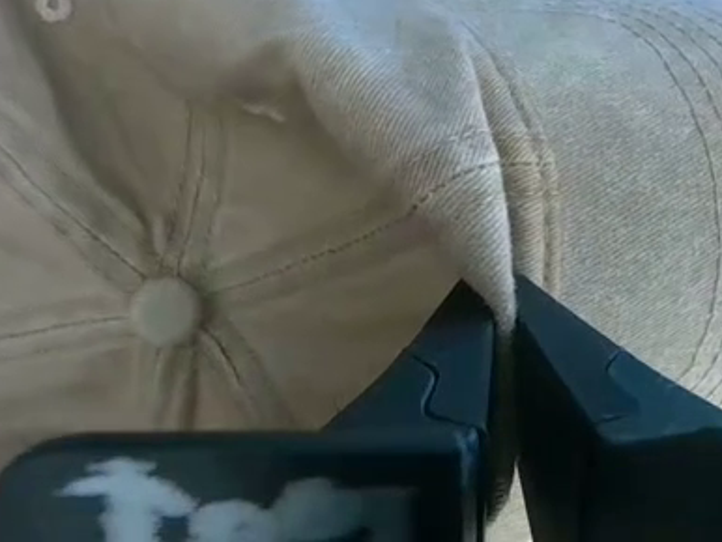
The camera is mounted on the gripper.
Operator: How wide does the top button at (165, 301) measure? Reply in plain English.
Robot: The top button at (165, 301): about 16 mm.
